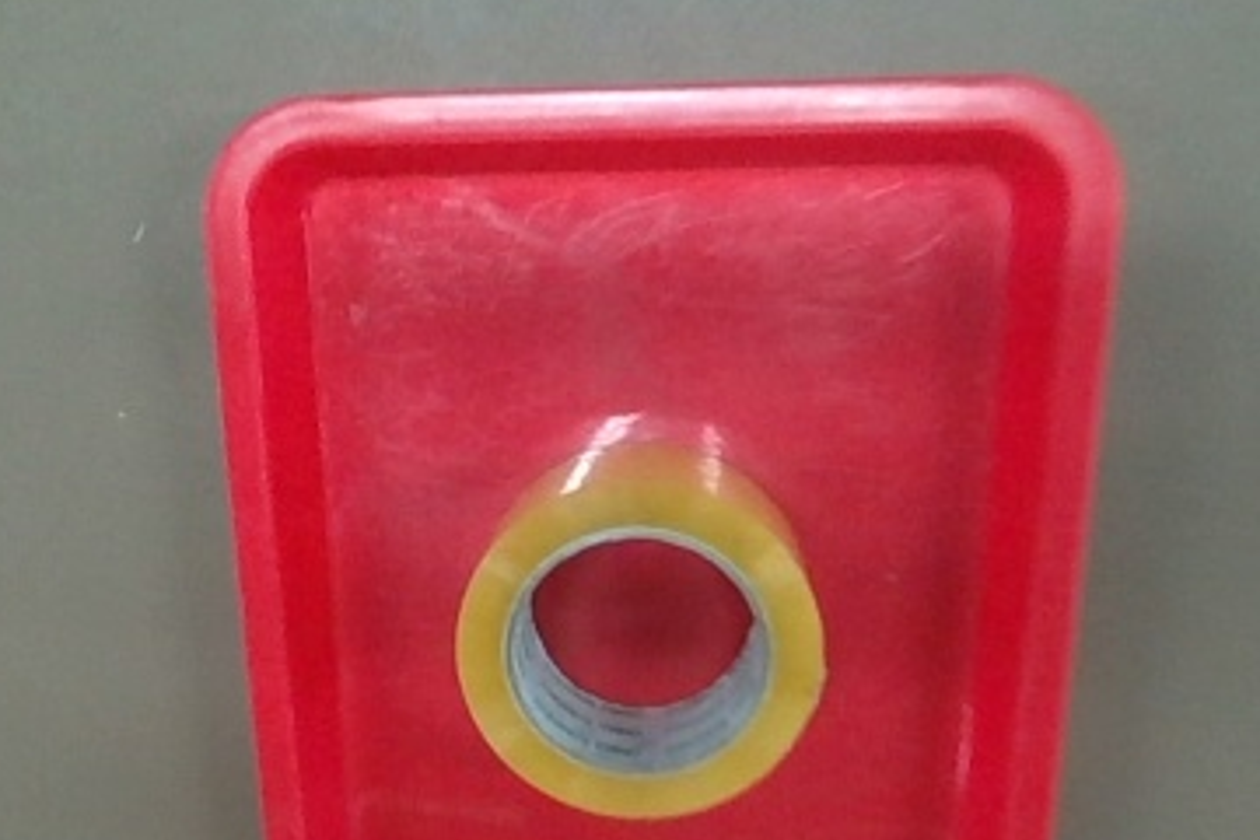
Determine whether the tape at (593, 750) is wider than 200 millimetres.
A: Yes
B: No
B

